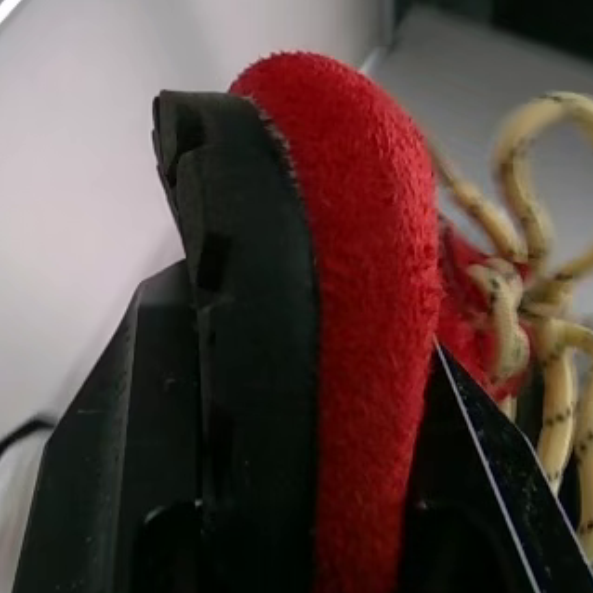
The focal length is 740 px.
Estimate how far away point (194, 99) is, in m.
0.079
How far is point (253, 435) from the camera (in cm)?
6.0
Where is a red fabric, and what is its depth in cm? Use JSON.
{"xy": [357, 149], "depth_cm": 6.5}
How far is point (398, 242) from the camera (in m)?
0.061
